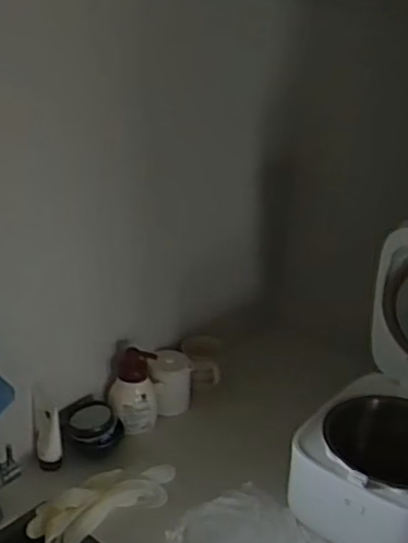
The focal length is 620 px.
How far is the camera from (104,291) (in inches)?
43.42

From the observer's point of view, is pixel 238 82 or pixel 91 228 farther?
pixel 238 82

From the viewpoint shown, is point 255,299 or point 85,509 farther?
point 255,299

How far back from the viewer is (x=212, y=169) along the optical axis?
140.6 cm

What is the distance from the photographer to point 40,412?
1.021m

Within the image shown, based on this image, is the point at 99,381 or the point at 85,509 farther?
the point at 99,381

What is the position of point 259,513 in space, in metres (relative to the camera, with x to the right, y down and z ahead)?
(0.091, 0.403, 0.974)

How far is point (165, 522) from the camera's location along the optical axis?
0.928 meters

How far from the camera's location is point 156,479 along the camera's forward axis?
1006mm

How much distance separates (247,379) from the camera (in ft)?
4.888

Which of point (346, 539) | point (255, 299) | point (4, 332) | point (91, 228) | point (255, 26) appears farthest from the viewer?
point (255, 299)

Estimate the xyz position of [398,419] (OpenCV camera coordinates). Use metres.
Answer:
(0.313, 0.237, 0.949)

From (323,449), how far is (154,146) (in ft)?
2.679

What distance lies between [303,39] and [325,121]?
0.468 feet

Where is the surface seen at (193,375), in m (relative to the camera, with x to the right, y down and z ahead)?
(-0.020, 0.208, 1.208)

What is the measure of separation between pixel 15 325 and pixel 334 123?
2.201 feet

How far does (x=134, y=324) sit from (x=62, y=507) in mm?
376

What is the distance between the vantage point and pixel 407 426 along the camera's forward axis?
94.7cm

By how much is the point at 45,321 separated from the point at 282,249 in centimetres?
56.9

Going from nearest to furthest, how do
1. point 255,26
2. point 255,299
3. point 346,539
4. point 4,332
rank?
1. point 346,539
2. point 4,332
3. point 255,26
4. point 255,299

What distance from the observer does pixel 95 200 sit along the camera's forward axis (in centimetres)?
105.9

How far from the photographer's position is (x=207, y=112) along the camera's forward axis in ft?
4.534

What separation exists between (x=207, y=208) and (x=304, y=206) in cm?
23.1
